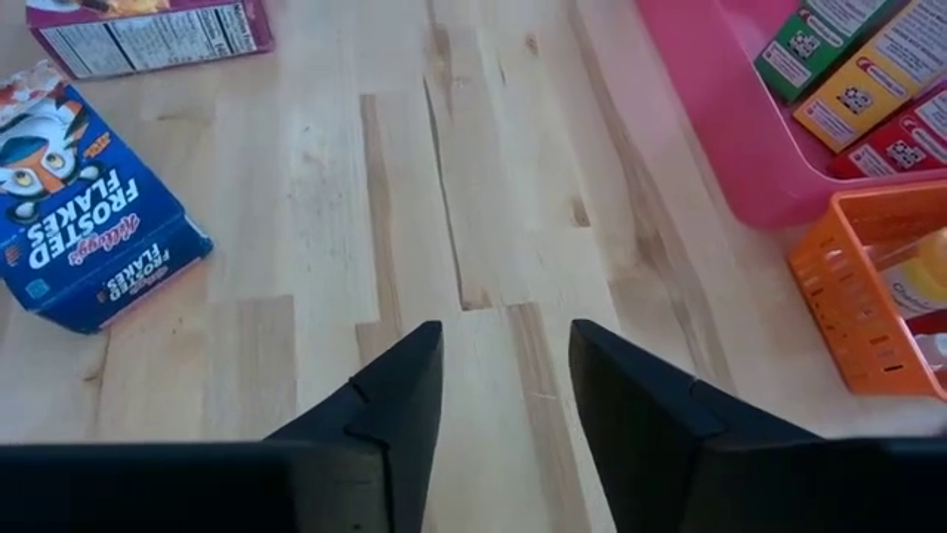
To get the small red-ended carton at pixel <906, 147> to the purple Raisin Bran box at pixel <110, 37>, which way does it have to go in the frame: down or up?
=> up
Quick check: does the small red-ended carton at pixel <906, 147> need to move right to match the stationary gripper's horizontal position?
=> no
Direction check: does moving the small red-ended carton at pixel <906, 147> to the purple Raisin Bran box at pixel <110, 37> mean going left or right in the image?
=> left
With a forward move of 500 mm, do the fingertips end up beyond where they'd be level with the small red-ended carton at pixel <906, 147>?
=> yes
Does the gripper undershoot the purple Raisin Bran box at pixel <110, 37> with its fingertips when it advances 110 mm in its pointing direction?
=> yes
